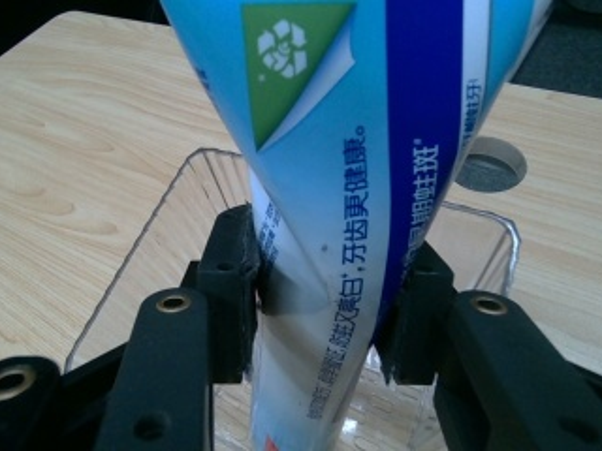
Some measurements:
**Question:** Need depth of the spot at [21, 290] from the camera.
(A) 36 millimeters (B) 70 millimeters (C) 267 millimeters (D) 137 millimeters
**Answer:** C

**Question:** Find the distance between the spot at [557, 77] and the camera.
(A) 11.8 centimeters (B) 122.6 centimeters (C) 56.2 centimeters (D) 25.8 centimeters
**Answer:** B

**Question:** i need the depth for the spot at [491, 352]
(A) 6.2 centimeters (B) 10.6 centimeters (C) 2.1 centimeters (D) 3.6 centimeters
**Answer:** A

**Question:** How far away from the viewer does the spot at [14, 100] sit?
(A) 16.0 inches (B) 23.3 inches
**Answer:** A

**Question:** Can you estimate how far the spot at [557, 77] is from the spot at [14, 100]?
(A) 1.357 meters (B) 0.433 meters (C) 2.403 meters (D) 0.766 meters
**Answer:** A

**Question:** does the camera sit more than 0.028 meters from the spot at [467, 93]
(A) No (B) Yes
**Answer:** B

